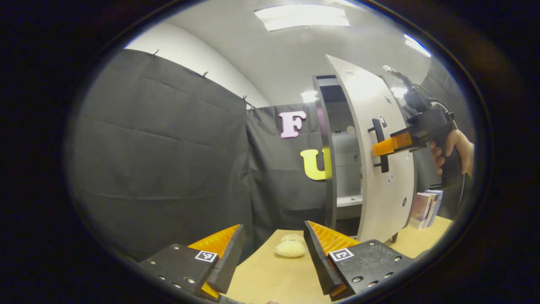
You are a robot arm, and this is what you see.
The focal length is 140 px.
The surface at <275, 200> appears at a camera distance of 117.1 cm.
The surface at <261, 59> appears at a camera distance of 214.1 cm.
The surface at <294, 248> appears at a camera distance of 51.2 cm.
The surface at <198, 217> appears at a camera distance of 73.2 cm.
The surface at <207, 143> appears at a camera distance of 102.1 cm.
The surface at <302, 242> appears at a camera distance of 57.1 cm.
